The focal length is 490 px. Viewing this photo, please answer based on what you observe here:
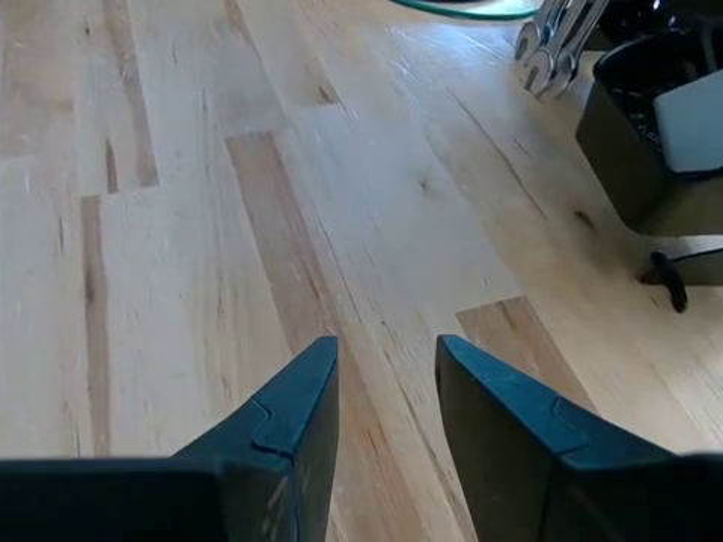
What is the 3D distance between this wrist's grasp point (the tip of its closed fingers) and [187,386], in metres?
0.137

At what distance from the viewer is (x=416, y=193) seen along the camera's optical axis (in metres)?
0.304

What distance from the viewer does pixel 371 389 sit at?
0.736ft

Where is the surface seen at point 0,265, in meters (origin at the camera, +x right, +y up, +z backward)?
(-0.179, 0.003, -0.234)

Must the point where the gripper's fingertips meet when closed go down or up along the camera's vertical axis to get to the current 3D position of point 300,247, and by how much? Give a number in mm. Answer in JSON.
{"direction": "up", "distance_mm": 32}

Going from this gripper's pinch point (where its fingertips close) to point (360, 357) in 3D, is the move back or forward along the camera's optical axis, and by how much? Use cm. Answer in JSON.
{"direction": "forward", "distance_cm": 12.4}

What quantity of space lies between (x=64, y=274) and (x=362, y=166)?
7.09 inches

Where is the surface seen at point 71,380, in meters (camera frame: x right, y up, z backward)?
(-0.126, -0.048, -0.207)

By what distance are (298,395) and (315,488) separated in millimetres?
14

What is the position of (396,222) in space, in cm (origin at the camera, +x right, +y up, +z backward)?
(2.1, 2.9, -28.8)

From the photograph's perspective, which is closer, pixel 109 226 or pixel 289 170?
pixel 109 226

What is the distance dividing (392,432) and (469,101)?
0.260 metres

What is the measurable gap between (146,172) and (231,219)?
0.206 ft

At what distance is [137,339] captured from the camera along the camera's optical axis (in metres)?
0.222

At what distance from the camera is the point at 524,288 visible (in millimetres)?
272

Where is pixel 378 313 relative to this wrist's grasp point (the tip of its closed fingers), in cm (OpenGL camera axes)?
(0.2, -0.3, -14.0)

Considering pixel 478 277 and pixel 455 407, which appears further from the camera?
pixel 478 277

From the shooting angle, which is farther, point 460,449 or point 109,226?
point 109,226

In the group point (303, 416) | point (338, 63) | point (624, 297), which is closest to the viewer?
point (303, 416)

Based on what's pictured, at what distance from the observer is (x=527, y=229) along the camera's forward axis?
29.9 cm

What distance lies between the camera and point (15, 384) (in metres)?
0.202

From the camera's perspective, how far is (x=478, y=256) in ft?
0.921

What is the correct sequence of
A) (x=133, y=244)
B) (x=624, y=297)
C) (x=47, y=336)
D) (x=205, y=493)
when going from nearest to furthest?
(x=205, y=493)
(x=47, y=336)
(x=133, y=244)
(x=624, y=297)

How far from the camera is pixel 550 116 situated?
37.3 cm

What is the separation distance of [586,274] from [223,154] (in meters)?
0.229

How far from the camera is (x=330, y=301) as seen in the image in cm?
24.9

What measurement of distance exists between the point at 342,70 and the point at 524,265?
20.6cm
